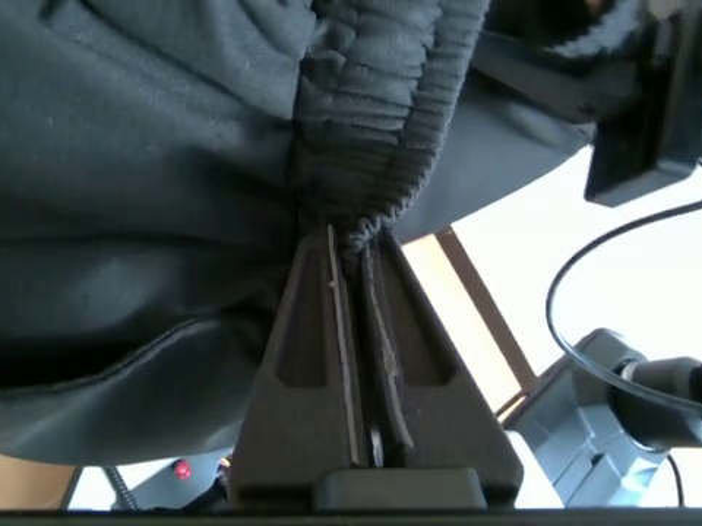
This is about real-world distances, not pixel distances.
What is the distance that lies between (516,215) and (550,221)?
10.5cm

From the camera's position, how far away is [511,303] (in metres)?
1.57

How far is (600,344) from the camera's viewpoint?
524 mm

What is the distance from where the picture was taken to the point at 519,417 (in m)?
0.44

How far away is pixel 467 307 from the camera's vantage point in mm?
1585

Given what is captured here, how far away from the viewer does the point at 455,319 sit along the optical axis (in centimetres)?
154.3

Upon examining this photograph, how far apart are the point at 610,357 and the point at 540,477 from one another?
164 millimetres

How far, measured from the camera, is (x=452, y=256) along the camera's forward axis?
5.274 feet

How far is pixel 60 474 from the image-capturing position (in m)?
0.96

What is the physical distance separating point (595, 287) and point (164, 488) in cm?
120.6

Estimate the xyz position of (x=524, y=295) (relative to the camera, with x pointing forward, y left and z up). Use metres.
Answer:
(1.524, -0.536, -0.103)

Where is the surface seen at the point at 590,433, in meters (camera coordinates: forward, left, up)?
(0.462, -0.224, -0.160)

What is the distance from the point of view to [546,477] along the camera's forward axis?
42.1 centimetres

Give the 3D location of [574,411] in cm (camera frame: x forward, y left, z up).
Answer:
(46.2, -20.9, -14.0)

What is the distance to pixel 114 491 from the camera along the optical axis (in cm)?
78.2
